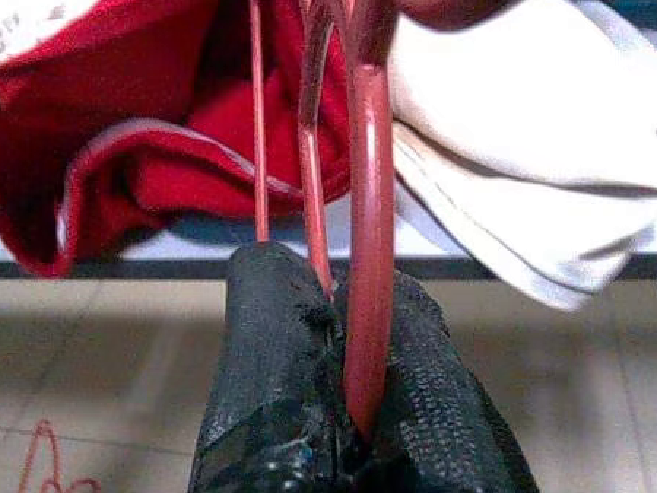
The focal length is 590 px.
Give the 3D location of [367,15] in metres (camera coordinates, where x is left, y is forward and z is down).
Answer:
(-0.004, 0.061, -0.024)

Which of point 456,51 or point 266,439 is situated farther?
point 456,51

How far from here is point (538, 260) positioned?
0.759ft

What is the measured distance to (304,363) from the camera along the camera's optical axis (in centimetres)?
6.2

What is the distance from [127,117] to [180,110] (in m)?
0.024

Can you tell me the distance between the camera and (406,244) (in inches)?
10.09

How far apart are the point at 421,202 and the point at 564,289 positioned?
7.1cm

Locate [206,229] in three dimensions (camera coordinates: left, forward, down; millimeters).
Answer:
(60, 284, -8)

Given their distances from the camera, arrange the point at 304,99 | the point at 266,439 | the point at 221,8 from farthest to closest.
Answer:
the point at 221,8 > the point at 304,99 > the point at 266,439

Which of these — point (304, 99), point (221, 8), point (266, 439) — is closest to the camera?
point (266, 439)

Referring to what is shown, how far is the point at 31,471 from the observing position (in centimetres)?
100.1

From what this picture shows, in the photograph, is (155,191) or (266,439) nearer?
(266,439)

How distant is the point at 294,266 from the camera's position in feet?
0.275

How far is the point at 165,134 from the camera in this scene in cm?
23.9

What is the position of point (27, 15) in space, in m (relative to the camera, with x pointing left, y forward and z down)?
(0.314, 0.581, -0.241)

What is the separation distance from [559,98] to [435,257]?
86 mm

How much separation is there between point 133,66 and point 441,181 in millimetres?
142

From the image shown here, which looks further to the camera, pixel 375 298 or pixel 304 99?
pixel 304 99

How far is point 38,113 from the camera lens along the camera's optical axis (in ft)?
0.727

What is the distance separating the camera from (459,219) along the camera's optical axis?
0.251 metres

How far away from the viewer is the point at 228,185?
0.254 meters

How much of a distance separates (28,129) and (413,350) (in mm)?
217

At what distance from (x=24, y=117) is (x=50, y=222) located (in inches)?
2.76
